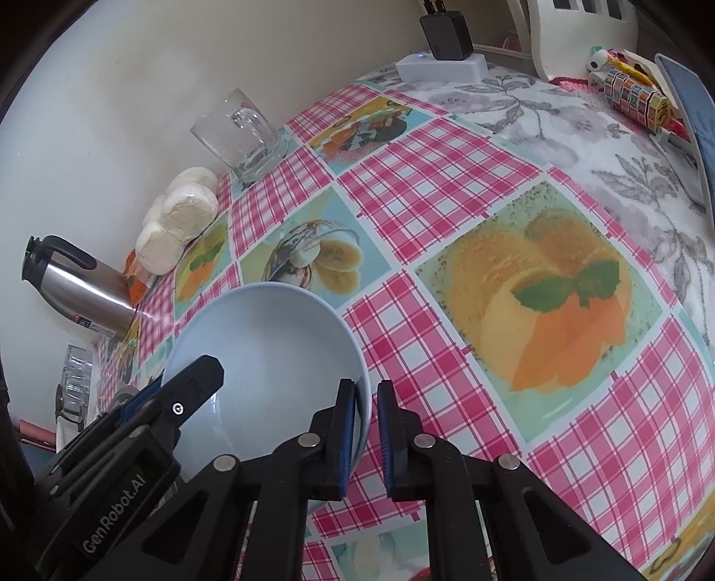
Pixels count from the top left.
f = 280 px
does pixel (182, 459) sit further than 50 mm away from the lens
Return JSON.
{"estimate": true}
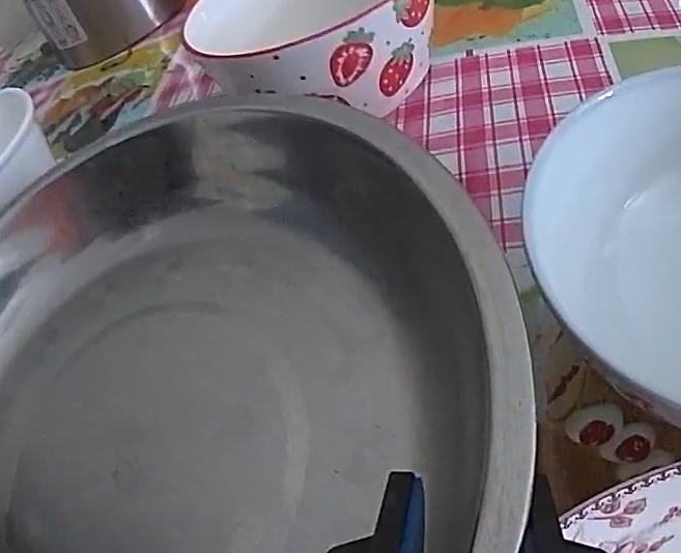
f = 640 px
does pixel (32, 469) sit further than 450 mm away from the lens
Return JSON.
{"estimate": false}
